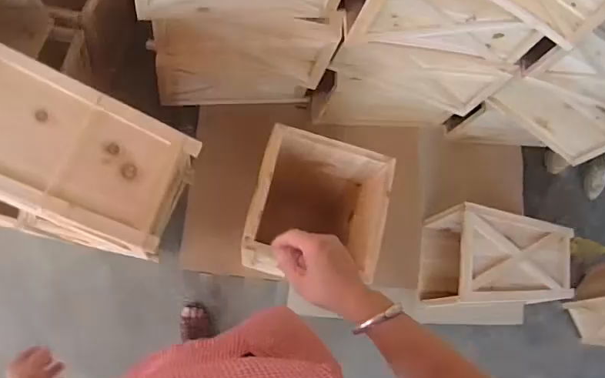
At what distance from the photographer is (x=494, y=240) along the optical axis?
3.828 ft

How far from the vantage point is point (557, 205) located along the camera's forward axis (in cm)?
160.1

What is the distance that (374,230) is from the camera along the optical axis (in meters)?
0.919

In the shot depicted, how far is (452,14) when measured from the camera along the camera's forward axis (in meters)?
0.882

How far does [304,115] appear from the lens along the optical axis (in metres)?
1.423

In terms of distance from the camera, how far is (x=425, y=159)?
139.8 cm

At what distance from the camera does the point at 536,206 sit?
5.135 ft

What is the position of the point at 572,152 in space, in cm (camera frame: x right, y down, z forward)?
(84.3, -9.2, 128.6)

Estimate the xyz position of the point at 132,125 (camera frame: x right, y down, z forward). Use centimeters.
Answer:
(-28.4, -10.7, 75.5)

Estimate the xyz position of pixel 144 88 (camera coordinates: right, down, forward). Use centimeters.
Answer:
(-51.6, -33.3, 148.2)

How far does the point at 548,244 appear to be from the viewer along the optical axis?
122.8cm

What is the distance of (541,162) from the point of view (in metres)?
1.601
